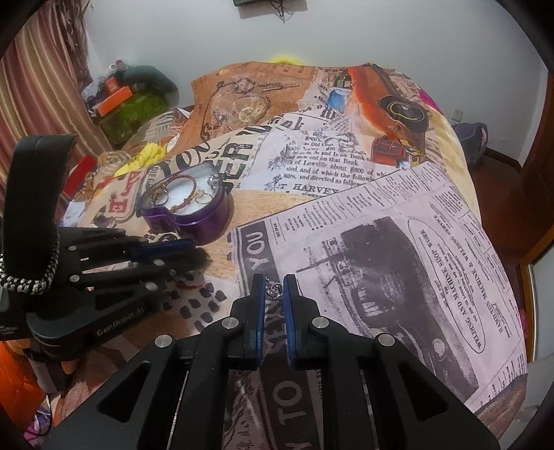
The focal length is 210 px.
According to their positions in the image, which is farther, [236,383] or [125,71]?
[125,71]

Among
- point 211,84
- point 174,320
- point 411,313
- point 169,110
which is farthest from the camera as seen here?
point 169,110

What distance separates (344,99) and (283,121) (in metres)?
0.262

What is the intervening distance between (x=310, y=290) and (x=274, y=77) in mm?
602

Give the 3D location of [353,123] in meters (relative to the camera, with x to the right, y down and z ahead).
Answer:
(0.157, -0.200, 0.348)

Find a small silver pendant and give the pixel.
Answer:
(274, 289)

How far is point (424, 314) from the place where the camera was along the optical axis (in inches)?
4.42

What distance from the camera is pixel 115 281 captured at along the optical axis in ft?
0.323

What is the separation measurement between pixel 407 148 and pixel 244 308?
0.291 metres

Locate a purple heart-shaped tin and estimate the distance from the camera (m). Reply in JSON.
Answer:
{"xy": [208, 222], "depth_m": 0.187}

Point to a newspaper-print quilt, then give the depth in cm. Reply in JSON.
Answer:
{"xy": [381, 242], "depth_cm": 15.7}

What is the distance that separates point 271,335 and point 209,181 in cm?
17.2

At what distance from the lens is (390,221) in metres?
0.168

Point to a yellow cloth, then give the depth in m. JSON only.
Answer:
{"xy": [145, 158], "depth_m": 0.550}

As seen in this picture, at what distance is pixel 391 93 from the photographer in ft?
1.450

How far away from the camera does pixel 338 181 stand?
0.722ft

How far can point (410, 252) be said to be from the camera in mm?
144

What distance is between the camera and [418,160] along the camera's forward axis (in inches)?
8.59

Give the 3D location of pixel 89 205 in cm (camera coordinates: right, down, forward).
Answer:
(-37.9, -4.9, 32.8)

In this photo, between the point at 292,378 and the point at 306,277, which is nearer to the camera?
the point at 292,378

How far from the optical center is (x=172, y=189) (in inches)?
8.97
